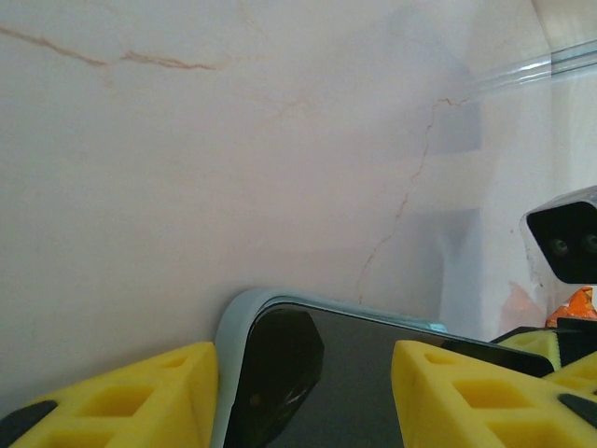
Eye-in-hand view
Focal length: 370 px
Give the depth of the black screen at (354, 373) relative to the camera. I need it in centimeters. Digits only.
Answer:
12.8
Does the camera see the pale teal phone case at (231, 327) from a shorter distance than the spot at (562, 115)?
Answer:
Yes.
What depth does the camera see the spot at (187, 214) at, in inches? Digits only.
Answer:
3.8
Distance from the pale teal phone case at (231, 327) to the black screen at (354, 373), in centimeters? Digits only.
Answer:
5.3
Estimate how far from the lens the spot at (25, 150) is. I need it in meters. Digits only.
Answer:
0.071
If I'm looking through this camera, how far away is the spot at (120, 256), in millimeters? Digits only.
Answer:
84
